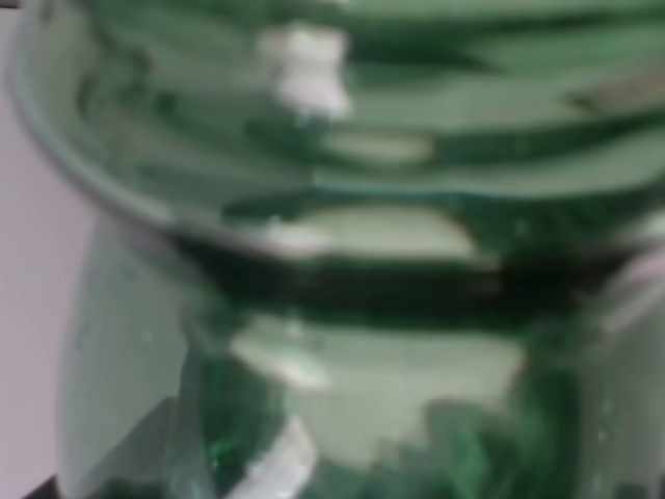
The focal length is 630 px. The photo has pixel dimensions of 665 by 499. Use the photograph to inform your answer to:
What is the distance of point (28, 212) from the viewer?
270 mm

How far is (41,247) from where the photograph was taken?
0.874 ft

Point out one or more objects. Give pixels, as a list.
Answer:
- bottle [364,261]
